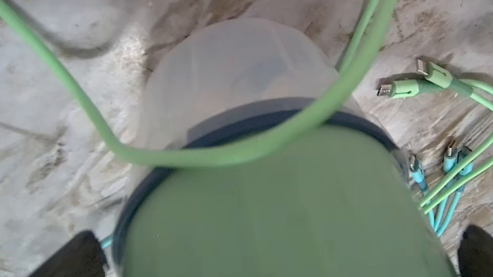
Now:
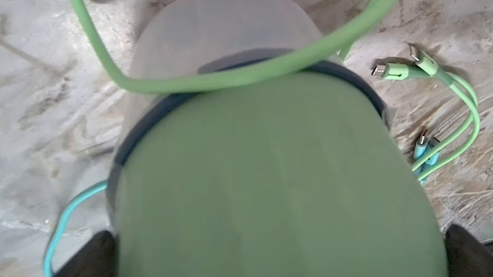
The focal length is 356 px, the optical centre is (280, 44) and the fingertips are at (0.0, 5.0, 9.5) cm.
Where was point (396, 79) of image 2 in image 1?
[407, 96]
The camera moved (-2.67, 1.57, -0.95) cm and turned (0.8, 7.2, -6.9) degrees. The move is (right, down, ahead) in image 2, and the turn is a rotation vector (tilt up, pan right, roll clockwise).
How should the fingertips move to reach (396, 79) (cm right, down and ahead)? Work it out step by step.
Same point in image 1: (407, 96)
Lens distortion: small
With the camera's turn undone = (407, 96) rotated by (-0.8, -7.2, 6.9) degrees = (352, 111)
Disparity in x = 352 − 396 = -44 px
Pixels from centre = 352 − 280 = 72 px
Depth = (focal length × move right − pixels from centre × move ahead) / disparity = (356 × (-2.67) − 72 × (-0.95)) / (-44) = (-950.52 − (-68.4)) / (-44) = -882.12 / (-44) = 20.0 cm
Right of the camera = (x − centre x) × depth / focal length = (396 − 280) × 20.0 / 356 = 6.5 cm
Down from the camera = (y − centre y) × depth / focal length = (79 − 44) × 20.0 / 356 = 2.0 cm
Offset = (right, down, depth) − fingertips = (6.5, 2.0, 20.0) − (0.0, 5.0, 9.5) = (6.5, -3.0, 10.5) cm
Between the fingers? no
